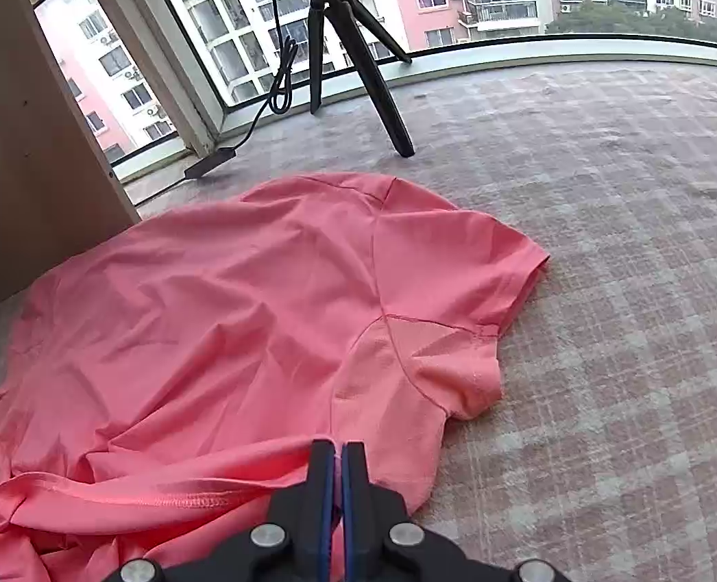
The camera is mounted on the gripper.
Along the viewing direction, how far away is the spot at pixel <467, 518>?
About 18.0 cm from the camera.

Along the viewing direction, how far away is the spot at pixel <131, 483>?
About 20.1 cm from the camera.

Along the viewing direction, how far away is the spot at pixel <257, 252>?
About 32.4 cm from the camera.

Along the viewing direction, how far away is the spot at pixel <521, 428>?
About 20.2 cm from the camera.

Along the viewing direction, how far away is the spot at pixel <186, 357>?
About 27.4 cm from the camera.

Along the viewing direction, how far away is the spot at pixel <380, 61>?
About 48.6 cm from the camera.

the camera and the spot at pixel <499, 268> less than 10 cm apart? Yes or no?
No.

